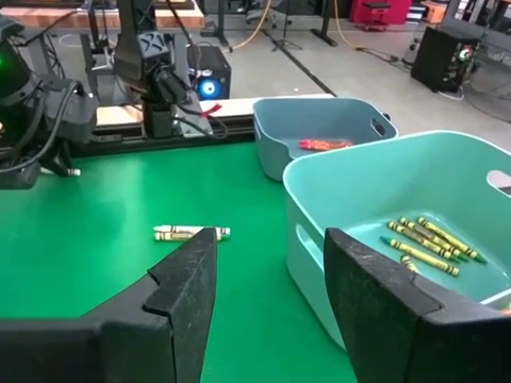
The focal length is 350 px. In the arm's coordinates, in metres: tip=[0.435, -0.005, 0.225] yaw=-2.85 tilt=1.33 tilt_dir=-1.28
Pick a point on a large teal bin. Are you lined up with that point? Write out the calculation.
Large teal bin: at (333, 192)
Spot straight below the gripper: below the picture
Gap right in the picture ≈ 0.094 m
Gap up in the picture ≈ 0.246 m
Picture right, in the arm's axes = (cos(yaw), sin(yaw)) = (cos(-2.85), sin(-2.85)) = (-0.958, -0.287)
Picture up, in the arm's axes = (-sin(yaw), cos(yaw)) = (0.287, -0.958)
Move = gap right × picture right + gap up × picture up = 0.094 × (-0.958, -0.287) + 0.246 × (0.287, -0.958) = (-0.019, -0.263) m
Goal = tip + move = (0.435, -0.005) + (-0.019, -0.263) = (0.416, -0.268) m
Length of the move = √((-0.019)² + (-0.263)²) = 0.264 m
Lined up (within 0.02 m)? 0.264 ≥ 0.02, so no
